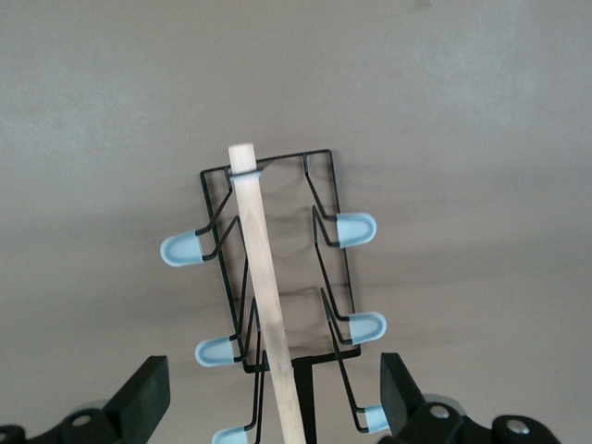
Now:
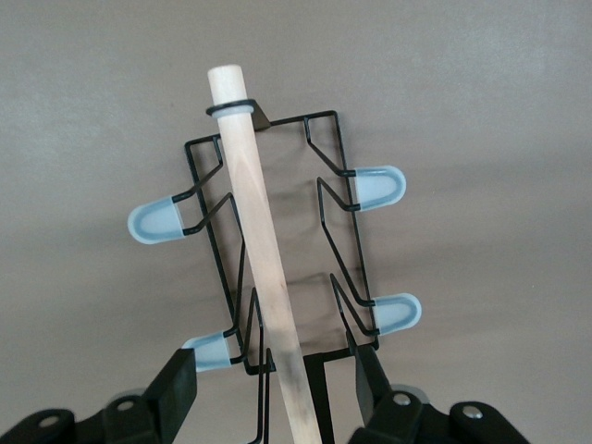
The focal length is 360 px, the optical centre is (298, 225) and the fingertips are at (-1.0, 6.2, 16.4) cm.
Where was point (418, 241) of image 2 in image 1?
[398, 263]
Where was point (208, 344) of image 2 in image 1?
[216, 345]
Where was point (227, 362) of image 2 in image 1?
[231, 360]
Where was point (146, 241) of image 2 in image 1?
[173, 264]
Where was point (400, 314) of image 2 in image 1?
[370, 328]
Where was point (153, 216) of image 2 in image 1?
[179, 245]
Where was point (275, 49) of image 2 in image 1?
[280, 95]
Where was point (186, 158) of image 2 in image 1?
[200, 184]
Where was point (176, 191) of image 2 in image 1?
[195, 221]
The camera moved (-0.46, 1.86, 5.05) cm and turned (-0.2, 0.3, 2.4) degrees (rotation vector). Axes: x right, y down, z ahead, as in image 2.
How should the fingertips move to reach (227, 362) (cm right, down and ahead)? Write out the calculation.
In image 1: (231, 360)
Lens distortion: small
Corrected for the turn = (231, 360) rotated by (0.2, -0.3, -2.4) degrees = (235, 361)
Shift in x = 235 - 227 = 8 px, too small to triangulate
Depth by eye: about 18.5 cm
Right of the camera = (x - centre x) * depth / focal length = (227 - 298) * 18.5 / 360 = -3.6 cm
Down from the camera = (y - centre y) * depth / focal length = (362 - 225) * 18.5 / 360 = 7.0 cm
From the fingertips = (right, down, depth) - fingertips = (-3.6, 7.0, 18.5) - (-1.0, 6.2, 16.4) = (-2.6, 0.8, 2.1) cm
Between the fingers? no
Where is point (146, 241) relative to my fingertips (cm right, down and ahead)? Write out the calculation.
In image 1: (173, 264)
Lens distortion: small
Corrected for the turn = (173, 264) rotated by (0.2, -0.3, -2.4) degrees = (173, 268)
Shift in x = 173 - 146 = 27 px
Pixels from centre = 173 - 298 = -125 px
Depth = (focal length * move right - pixels from centre * move ahead) / shift = (360 * (-0.46) - (-125) * 5.05) / 27 = (-165.6 - (-631.25)) / 27 = 465.65 / 27 = 17.2 cm
Right of the camera = (x - centre x) * depth / focal length = (146 - 298) * 17.2 / 360 = -7.3 cm
Down from the camera = (y - centre y) * depth / focal length = (241 - 225) * 17.2 / 360 = 0.8 cm
From the fingertips = (right, down, depth) - fingertips = (-7.3, 0.8, 17.2) - (-1.0, 6.2, 16.4) = (-6.3, -5.4, 0.8) cm
Between the fingers? no
